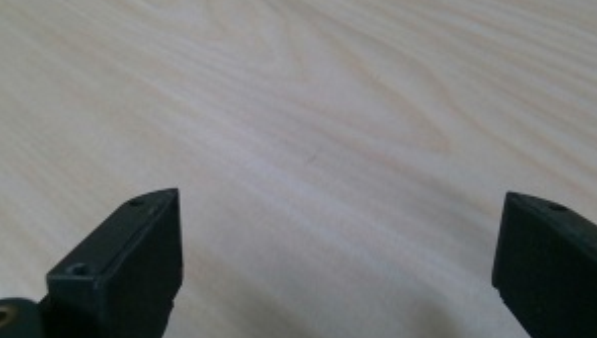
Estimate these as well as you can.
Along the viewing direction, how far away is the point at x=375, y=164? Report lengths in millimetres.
143 mm

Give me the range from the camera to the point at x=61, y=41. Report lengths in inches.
6.9 in

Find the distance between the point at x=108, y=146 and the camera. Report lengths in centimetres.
14.8 cm

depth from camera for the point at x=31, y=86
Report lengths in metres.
0.163 m

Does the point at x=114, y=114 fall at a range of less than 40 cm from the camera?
yes

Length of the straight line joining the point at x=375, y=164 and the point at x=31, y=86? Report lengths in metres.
0.130 m

